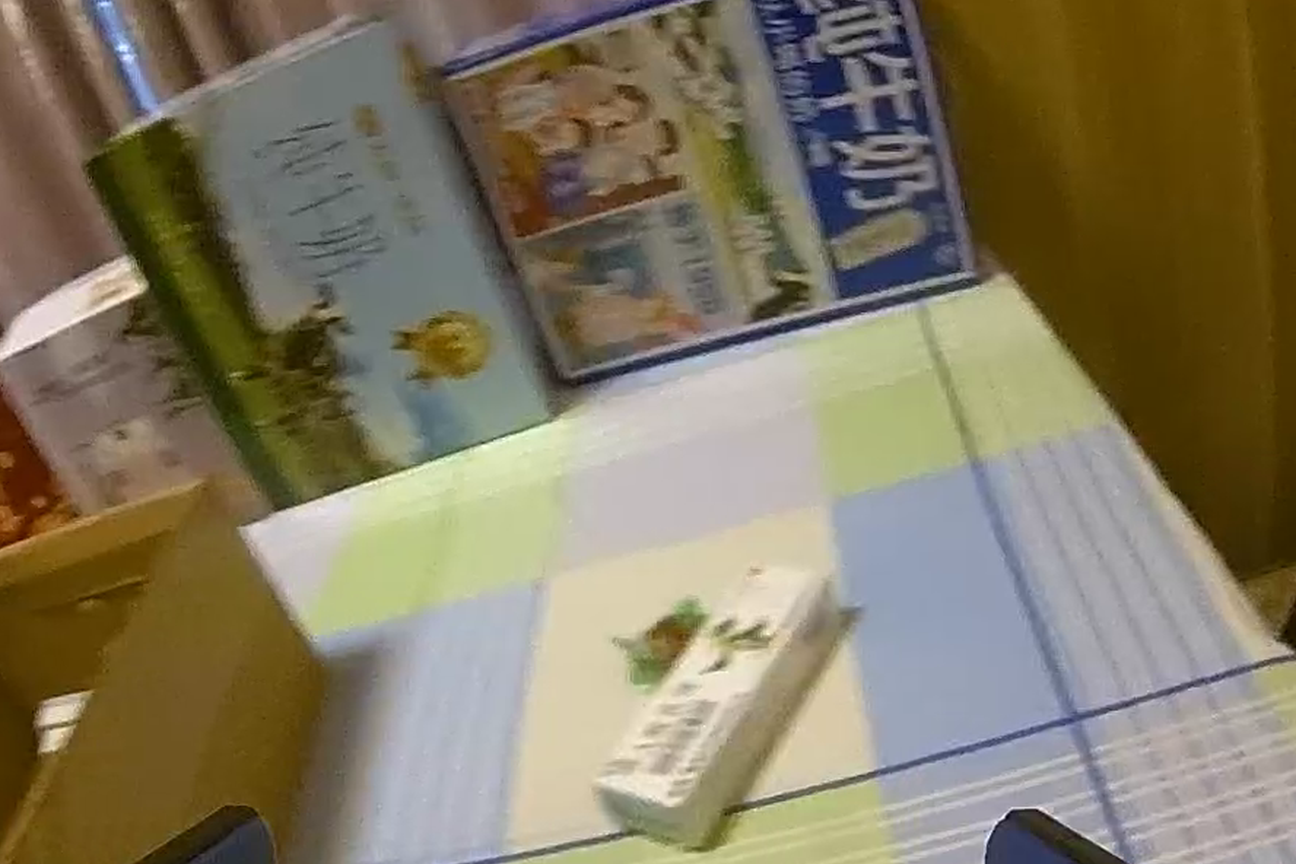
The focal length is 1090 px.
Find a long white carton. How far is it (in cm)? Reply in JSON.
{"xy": [715, 710], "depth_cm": 40.4}
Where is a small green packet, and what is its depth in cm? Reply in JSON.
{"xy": [664, 638], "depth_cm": 46.9}
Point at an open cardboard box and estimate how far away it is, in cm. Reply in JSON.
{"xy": [151, 654], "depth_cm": 39.8}
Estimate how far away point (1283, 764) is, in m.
0.32
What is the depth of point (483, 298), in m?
0.63
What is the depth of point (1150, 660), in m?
0.38
